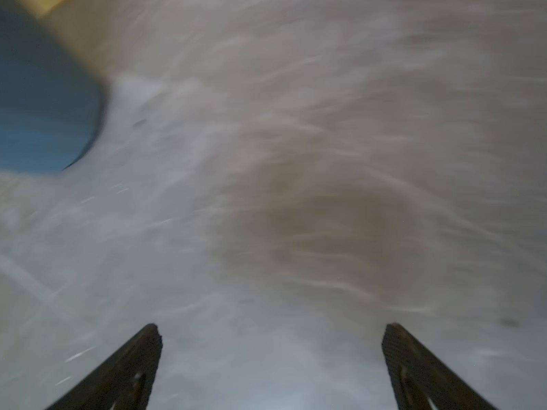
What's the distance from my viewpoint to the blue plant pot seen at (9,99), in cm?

13.1

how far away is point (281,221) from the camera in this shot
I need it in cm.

15.4

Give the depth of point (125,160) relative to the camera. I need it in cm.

18.8

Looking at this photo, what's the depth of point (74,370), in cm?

16.7

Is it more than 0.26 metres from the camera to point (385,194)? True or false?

false

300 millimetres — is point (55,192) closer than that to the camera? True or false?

true

